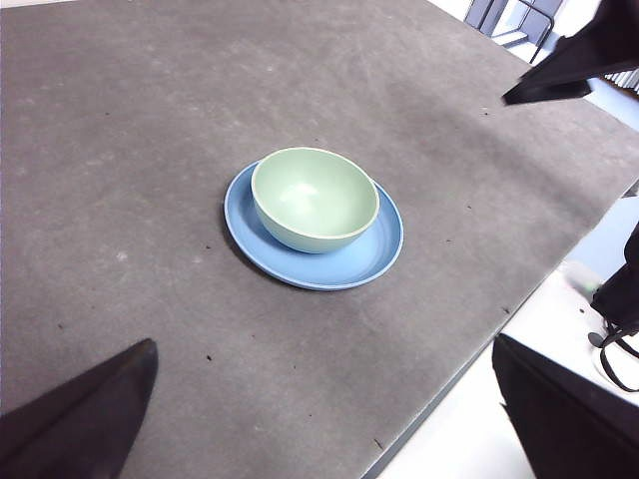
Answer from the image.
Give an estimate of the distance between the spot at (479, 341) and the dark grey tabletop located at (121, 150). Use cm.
45.3 centimeters
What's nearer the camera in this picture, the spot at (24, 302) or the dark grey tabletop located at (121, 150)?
The spot at (24, 302)
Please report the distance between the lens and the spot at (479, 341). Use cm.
46.8 centimeters
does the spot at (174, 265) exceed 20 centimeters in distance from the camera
Yes
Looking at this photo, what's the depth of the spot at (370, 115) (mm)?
702 millimeters
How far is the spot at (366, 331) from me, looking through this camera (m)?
0.444 meters
